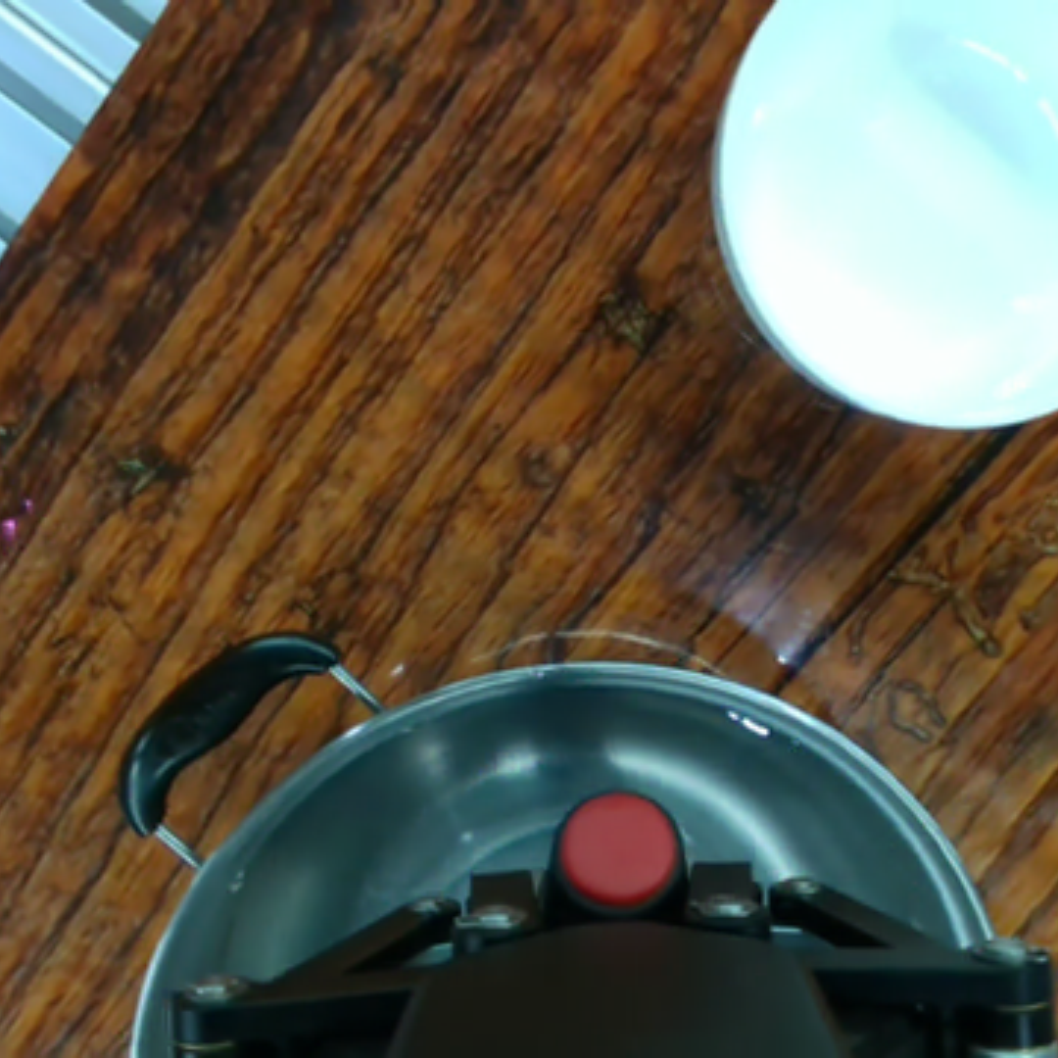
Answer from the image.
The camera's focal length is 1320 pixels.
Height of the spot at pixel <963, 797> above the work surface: 0.0 cm.
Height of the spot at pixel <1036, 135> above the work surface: 1.7 cm.
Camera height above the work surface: 47.3 cm.
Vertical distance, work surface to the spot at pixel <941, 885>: 8.3 cm.
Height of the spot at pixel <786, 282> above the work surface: 1.9 cm.
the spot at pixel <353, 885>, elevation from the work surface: 2.9 cm.
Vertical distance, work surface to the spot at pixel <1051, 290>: 1.9 cm.
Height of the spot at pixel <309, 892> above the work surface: 3.9 cm.
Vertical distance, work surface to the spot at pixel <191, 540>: 0.0 cm.
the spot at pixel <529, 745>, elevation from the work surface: 2.4 cm.
